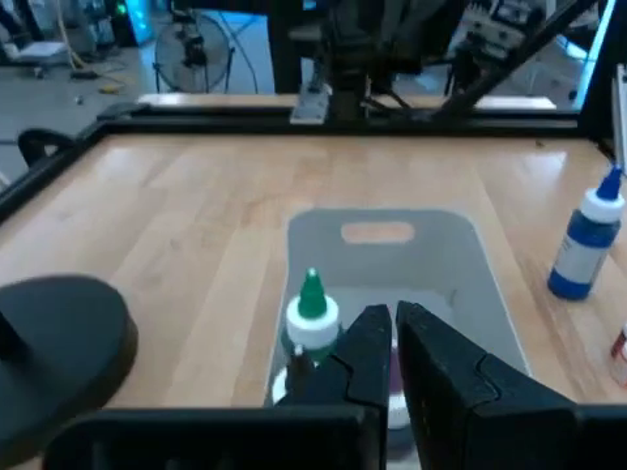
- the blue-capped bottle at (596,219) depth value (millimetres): 308
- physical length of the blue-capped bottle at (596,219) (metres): 0.112
